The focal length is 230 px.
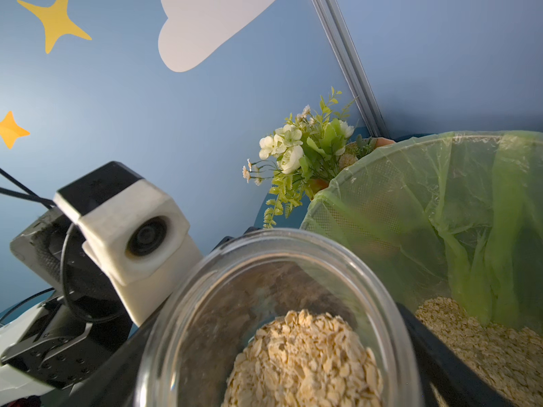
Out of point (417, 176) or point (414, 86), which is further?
point (414, 86)

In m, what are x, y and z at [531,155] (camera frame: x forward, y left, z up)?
(0.189, -0.222, 0.038)

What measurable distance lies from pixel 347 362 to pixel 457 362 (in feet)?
0.101

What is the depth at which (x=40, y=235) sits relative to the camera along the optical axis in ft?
0.482

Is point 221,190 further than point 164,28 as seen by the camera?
Yes

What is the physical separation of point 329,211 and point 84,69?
0.505 metres

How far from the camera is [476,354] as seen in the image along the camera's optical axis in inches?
11.32

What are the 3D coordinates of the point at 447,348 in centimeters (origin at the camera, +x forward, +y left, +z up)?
(7.2, -5.5, -4.2)

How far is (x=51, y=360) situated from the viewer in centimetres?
17.0

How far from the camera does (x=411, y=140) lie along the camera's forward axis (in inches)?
10.65

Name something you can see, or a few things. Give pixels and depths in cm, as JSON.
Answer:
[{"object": "tall green-bagged bin", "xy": [407, 145], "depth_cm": 27.2}]

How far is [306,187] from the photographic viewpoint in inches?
16.80

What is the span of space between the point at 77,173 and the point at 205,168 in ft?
0.851

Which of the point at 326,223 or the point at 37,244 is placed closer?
the point at 37,244

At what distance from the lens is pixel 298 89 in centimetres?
54.1

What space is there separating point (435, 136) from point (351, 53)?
1.210ft

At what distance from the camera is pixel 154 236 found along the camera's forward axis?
0.091 metres

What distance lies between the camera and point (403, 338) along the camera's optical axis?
6.9 centimetres
